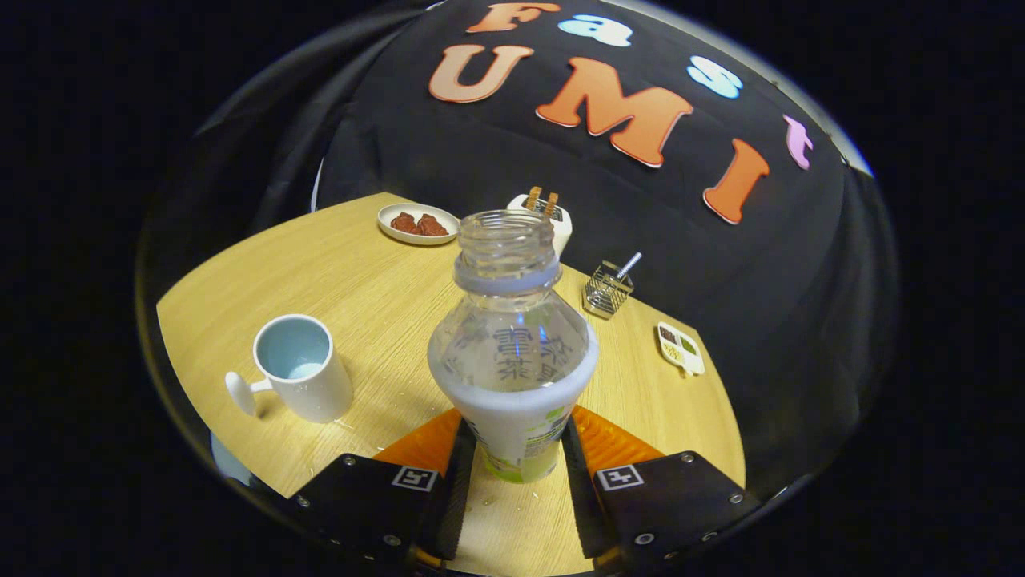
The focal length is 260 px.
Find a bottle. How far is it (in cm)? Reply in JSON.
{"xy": [514, 343], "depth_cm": 7.7}
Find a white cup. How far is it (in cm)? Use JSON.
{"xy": [300, 367], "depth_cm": 20.5}
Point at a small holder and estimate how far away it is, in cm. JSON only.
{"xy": [606, 289], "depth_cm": 52.0}
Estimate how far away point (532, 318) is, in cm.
7.9
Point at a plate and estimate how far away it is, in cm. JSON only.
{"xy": [414, 209], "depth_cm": 60.1}
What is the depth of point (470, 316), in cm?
8.1
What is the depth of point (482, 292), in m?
0.073
